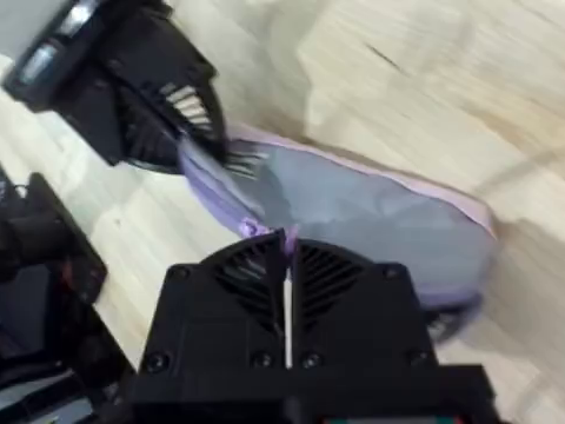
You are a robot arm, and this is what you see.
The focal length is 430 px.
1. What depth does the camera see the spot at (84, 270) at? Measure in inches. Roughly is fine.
21 in
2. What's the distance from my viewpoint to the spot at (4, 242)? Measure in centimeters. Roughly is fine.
49 cm
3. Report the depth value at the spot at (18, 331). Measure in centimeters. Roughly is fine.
159 cm
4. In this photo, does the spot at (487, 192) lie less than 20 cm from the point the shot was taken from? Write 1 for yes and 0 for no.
0
